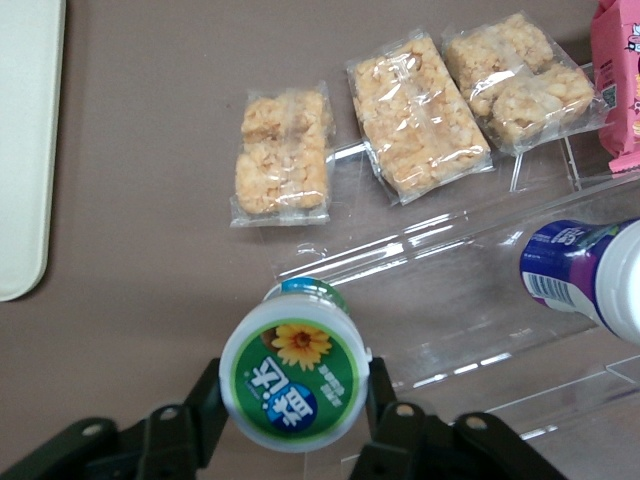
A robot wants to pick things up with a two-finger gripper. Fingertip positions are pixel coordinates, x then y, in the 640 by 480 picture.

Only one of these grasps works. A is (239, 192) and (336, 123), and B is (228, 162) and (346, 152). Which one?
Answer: B

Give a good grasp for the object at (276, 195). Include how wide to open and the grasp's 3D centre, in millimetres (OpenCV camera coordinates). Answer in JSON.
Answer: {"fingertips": [[226, 154], [349, 155]], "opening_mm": 89, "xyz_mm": [-26, -62, 278]}

